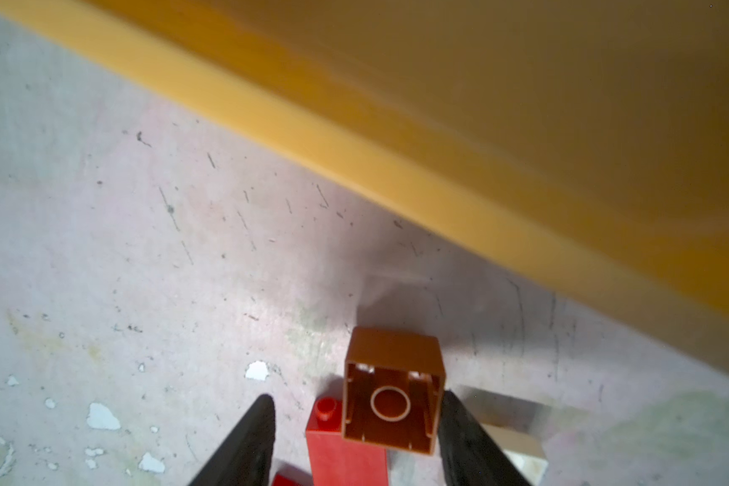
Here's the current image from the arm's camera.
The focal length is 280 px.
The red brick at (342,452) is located 3 centimeters from the end effector's fingertips.
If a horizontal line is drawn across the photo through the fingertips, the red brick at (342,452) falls below it.
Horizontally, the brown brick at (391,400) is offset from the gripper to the right.
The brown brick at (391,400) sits 10 centimeters from the camera.
